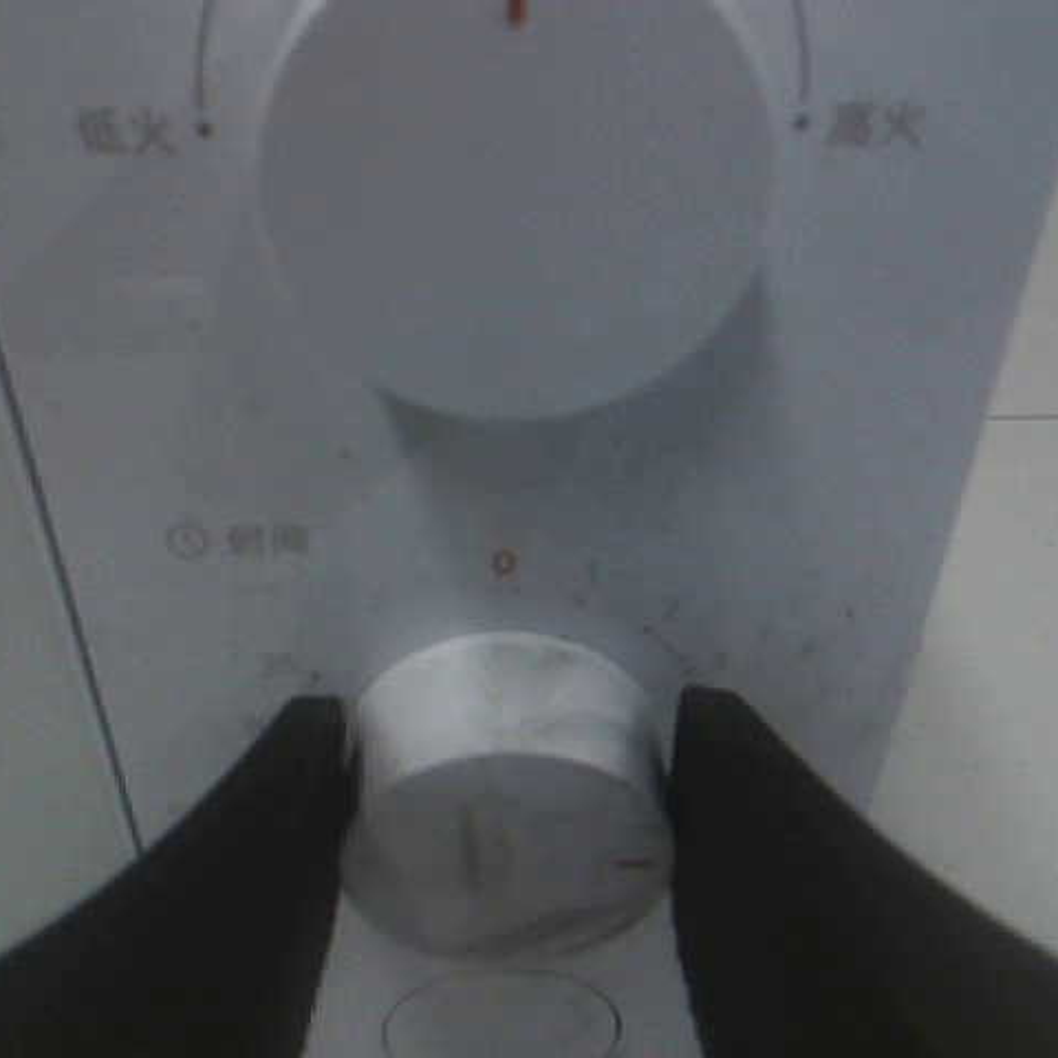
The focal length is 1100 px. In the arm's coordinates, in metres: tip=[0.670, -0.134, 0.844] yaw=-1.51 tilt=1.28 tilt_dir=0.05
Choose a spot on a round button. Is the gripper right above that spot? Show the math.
Round button: pixel (503, 1026)
Where the gripper would land: (503, 771)
Error right in the picture ~ 0.002 m
Error up in the picture ~ 0.002 m
Picture right, in the arm's axes = (cos(yaw), sin(yaw)) = (cos(-1.51), sin(-1.51)) = (0.061, -0.998)
Picture up, in the arm's axes = (-sin(yaw), cos(yaw)) = (0.998, 0.061)
Move = error right * picture right + error up * picture up = 0.002 * (0.061, -0.998) + 0.002 * (0.998, 0.061) = (0.002, -0.002) m
Target = tip + move = (0.670, -0.134) + (0.002, -0.002) = (0.672, -0.136) m
Distance to move = sqrt(0.002**2 + (-0.002)**2) = 0.003 m
Lined up (within 0.02 m)? 0.003 < 0.02, so yes
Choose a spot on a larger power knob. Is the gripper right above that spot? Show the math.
Larger power knob: pixel (512, 199)
Where the gripper would land: (503, 771)
Error right in the picture ~ -0.001 m
Error up in the picture ~ 0.005 m
Picture right, in the arm's axes = (cos(yaw), sin(yaw)) = (cos(-1.51), sin(-1.51)) = (0.061, -0.998)
Picture up, in the arm's axes = (-sin(yaw), cos(yaw)) = (0.998, 0.061)
Move = error right * picture right + error up * picture up = -0.001 * (0.061, -0.998) + 0.005 * (0.998, 0.061) = (0.005, 0.001) m
Target = tip + move = (0.670, -0.134) + (0.005, 0.001) = (0.675, -0.133) m
Distance to move = sqrt(0.005**2 + 0.001**2) = 0.005 m
Lined up (within 0.02 m)? 0.005 < 0.02, so yes
